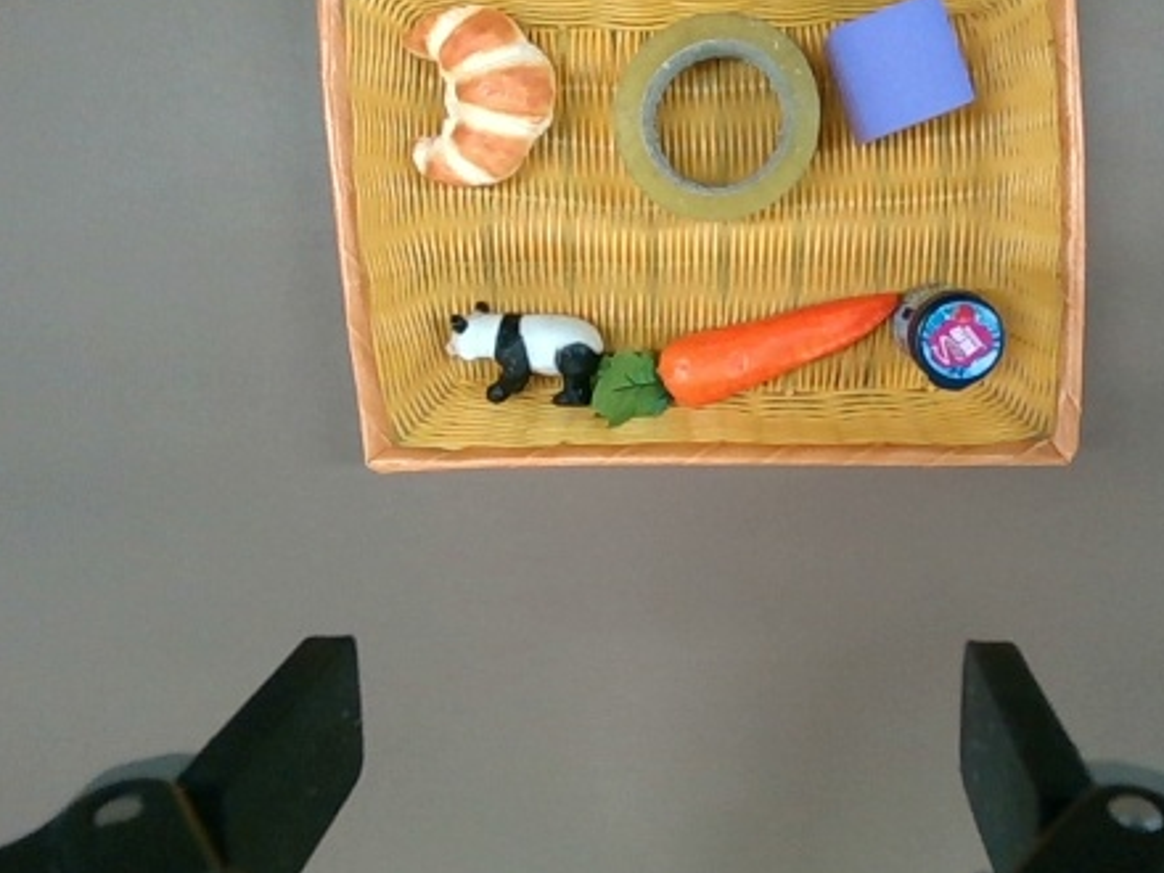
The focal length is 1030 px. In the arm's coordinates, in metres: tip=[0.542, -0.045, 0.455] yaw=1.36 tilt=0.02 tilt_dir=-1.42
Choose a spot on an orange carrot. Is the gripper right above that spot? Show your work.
Orange carrot: pixel (720, 363)
Going straight down, the gripper lands at: (722, 353)
Offset right in the image ≈ -0.001 m
Offset up in the image ≈ -0.005 m
Image right, in the arm's axes = (cos(yaw), sin(yaw)) = (cos(1.36), sin(1.36)) = (0.209, 0.978)
Image up, in the arm's axes = (-sin(yaw), cos(yaw)) = (-0.978, 0.209)
Move = offset right · image right + offset up · image up = -0.001 · (0.209, 0.978) + (-0.005) · (-0.978, 0.209) = (0.005, -0.002) m
Goal = tip + move = (0.542, -0.045) + (0.005, -0.002) = (0.547, -0.047) m
Length of the move = √(0.005² + (-0.002)²) = 0.005 m
Lined up (within 0.02 m)? 0.005 < 0.02, so yes
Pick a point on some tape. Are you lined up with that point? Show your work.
Tape: pixel (707, 38)
Going straight down, the gripper lands at: (722, 353)
Offset right in the image ≈ -0.003 m
Offset up in the image ≈ 0.173 m
Image right, in the arm's axes = (cos(yaw), sin(yaw)) = (cos(1.36), sin(1.36)) = (0.209, 0.978)
Image up, in the arm's axes = (-sin(yaw), cos(yaw)) = (-0.978, 0.209)
Move = offset right · image right + offset up · image up = -0.003 · (0.209, 0.978) + 0.173 · (-0.978, 0.209) = (-0.170, 0.033) m
Goal = tip + move = (0.542, -0.045) + (-0.170, 0.033) = (0.372, -0.012) m
Length of the move = √((-0.170)² + 0.033²) = 0.173 m
Lined up (within 0.02 m)? 0.173 ≥ 0.02, so no
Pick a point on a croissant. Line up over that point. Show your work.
Croissant: pixel (496, 78)
Going straight down, the gripper lands at: (722, 353)
Offset right in the image ≈ -0.119 m
Offset up in the image ≈ 0.156 m
Image right, in the arm's axes = (cos(yaw), sin(yaw)) = (cos(1.36), sin(1.36)) = (0.209, 0.978)
Image up, in the arm's axes = (-sin(yaw), cos(yaw)) = (-0.978, 0.209)
Move = offset right · image right + offset up · image up = -0.119 · (0.209, 0.978) + 0.156 · (-0.978, 0.209) = (-0.177, -0.084) m
Goal = tip + move = (0.542, -0.045) + (-0.177, -0.084) = (0.365, -0.129) m
Length of the move = √((-0.177)² + (-0.084)²) = 0.196 m
Already lined up (within 0.02 m)? 0.196 ≥ 0.02, so no
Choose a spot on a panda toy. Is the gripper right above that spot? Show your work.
Panda toy: pixel (525, 342)
Going straight down, the gripper lands at: (722, 353)
Offset right in the image ≈ -0.113 m
Offset up in the image ≈ 0.008 m
Image right, in the arm's axes = (cos(yaw), sin(yaw)) = (cos(1.36), sin(1.36)) = (0.209, 0.978)
Image up, in the arm's axes = (-sin(yaw), cos(yaw)) = (-0.978, 0.209)
Move = offset right · image right + offset up · image up = -0.113 · (0.209, 0.978) + 0.008 · (-0.978, 0.209) = (-0.031, -0.109) m
Goal = tip + move = (0.542, -0.045) + (-0.031, -0.109) = (0.511, -0.154) m
Length of the move = √((-0.031)² + (-0.109)²) = 0.113 m
Lined up (within 0.02 m)? 0.113 ≥ 0.02, so no
